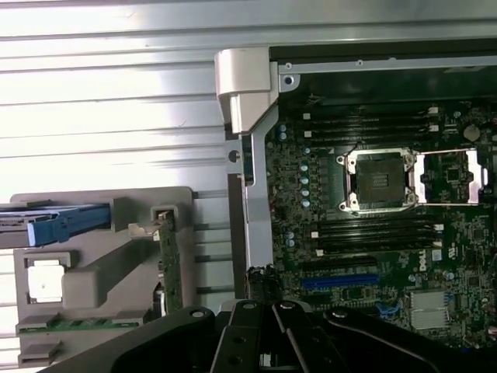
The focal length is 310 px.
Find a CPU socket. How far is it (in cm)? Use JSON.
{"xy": [378, 174], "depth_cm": 36.3}
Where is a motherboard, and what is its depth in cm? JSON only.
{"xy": [380, 190], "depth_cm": 36.4}
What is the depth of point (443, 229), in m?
0.368
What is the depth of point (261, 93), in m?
0.211
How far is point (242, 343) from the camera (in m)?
0.083
